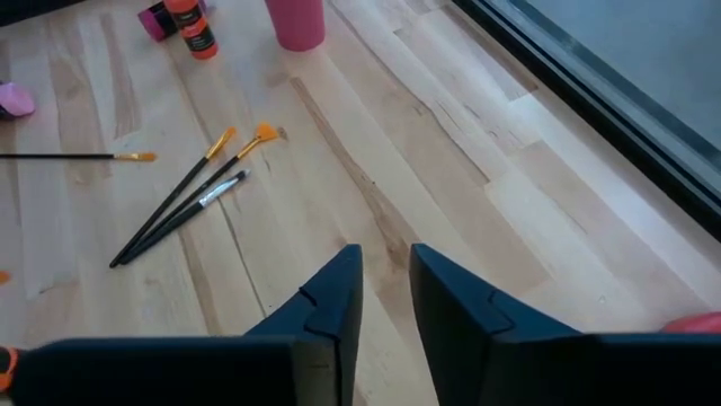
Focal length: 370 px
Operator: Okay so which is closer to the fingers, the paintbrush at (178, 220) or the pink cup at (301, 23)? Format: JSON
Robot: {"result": "paintbrush"}
